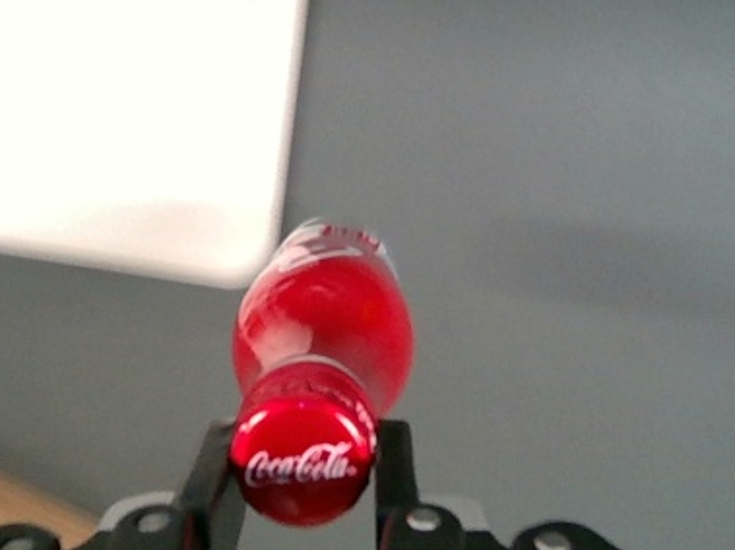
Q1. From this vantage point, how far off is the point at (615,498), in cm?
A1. Around 57.3 centimetres.

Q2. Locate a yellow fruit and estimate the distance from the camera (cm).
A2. This photo doesn't show any yellow fruit.

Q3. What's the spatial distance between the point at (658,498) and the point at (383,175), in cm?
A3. Around 31.8 centimetres, point to point.

